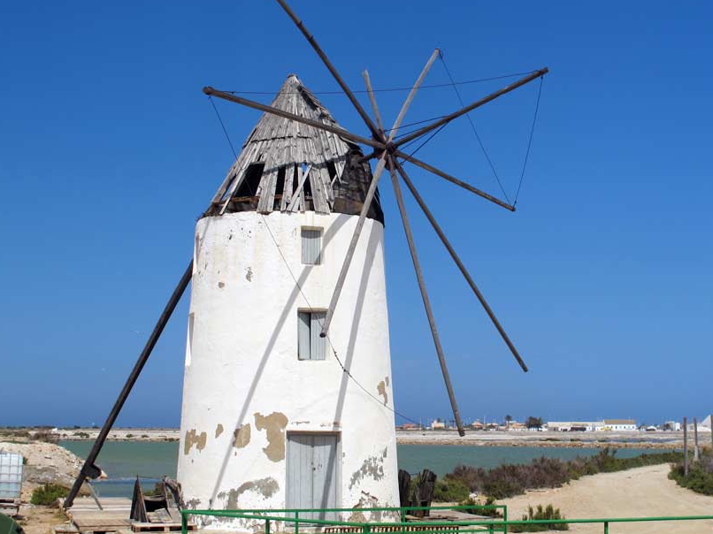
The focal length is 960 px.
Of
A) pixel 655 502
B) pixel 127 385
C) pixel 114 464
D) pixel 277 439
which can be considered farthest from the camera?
pixel 114 464

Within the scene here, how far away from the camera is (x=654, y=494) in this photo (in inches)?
1004

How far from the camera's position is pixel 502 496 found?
25476 mm

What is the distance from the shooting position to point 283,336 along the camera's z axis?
1601cm

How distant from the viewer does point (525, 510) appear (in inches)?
868

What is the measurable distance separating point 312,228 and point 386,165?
217cm

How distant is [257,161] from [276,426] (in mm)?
4828

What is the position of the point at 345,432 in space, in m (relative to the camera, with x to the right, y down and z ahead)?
(-0.19, 2.78, 16.04)

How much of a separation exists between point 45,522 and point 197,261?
584cm

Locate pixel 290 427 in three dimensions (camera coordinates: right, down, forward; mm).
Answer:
(-1079, 2630, 15690)

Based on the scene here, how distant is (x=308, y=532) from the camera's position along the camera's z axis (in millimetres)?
15549

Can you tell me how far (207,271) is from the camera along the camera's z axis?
16.8 metres

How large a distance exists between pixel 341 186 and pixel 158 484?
6429mm

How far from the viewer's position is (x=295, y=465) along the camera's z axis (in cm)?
1577

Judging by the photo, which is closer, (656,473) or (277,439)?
(277,439)

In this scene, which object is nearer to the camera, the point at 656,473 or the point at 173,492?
the point at 173,492

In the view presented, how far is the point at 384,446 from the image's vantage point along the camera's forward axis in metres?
16.6

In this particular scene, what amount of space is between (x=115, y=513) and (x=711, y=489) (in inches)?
635

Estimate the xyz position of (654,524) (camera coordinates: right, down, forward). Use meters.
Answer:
(6.08, 5.26, 19.38)

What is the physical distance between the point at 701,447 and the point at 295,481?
3268 centimetres

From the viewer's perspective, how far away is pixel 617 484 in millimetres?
28080

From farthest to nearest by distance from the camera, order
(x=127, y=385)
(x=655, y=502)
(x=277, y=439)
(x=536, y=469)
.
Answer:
1. (x=536, y=469)
2. (x=655, y=502)
3. (x=127, y=385)
4. (x=277, y=439)

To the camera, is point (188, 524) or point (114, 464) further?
point (114, 464)
